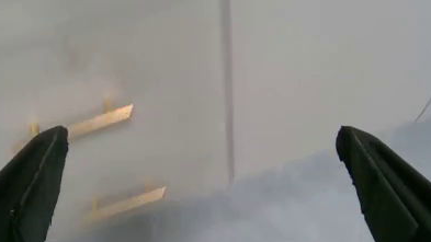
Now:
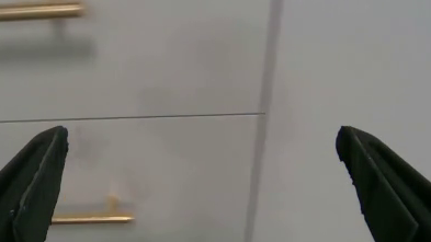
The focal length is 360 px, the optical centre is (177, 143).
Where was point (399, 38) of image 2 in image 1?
out of view
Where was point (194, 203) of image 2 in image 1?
[176, 83]
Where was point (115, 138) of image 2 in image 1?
[97, 39]
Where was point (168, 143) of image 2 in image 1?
[143, 31]
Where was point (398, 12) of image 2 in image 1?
out of view
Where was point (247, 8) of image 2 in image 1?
out of view
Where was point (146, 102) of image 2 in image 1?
out of view
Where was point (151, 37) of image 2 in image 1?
out of view
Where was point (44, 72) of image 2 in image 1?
out of view
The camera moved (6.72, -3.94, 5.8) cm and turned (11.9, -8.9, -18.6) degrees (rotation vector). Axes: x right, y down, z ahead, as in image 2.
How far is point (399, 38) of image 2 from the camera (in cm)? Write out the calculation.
In image 1: out of view, so can't triangulate
Estimated depth ≈ 30.9 cm
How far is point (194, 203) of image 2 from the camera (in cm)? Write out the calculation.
In image 1: (176, 83)
Lens distortion: small
Corrected for the turn = (176, 83) rotated by (-11.9, 8.9, 18.6) degrees = (238, 169)
Shift in x = 238 − 194 = 44 px
Pixels from centre = 238 − 177 = 61 px
Depth = (focal length × move right − pixels from centre × move ahead) / shift = (360 × 6.72 − 61 × 5.8) / 44 = (2419.2 − 353.8) / 44 = 2065.4 / 44 = 46.9 cm
